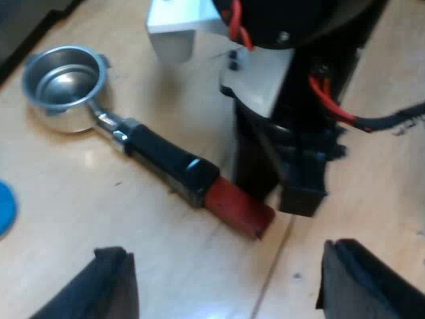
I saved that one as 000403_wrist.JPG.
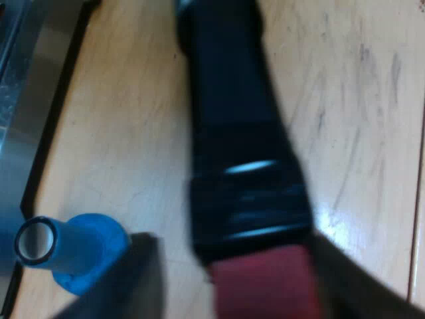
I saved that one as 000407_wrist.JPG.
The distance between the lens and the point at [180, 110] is 28.5 cm.
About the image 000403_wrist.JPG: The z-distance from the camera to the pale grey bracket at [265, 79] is 24.0 cm.
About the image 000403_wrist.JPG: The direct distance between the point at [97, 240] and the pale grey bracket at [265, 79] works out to 16.4 cm.
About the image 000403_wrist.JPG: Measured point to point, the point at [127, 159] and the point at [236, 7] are 19.3 cm apart.
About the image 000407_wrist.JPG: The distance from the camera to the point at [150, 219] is 26.4 cm.
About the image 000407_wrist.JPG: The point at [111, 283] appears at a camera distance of 8.9 cm.
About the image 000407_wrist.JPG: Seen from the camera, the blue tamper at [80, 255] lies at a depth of 22.0 cm.
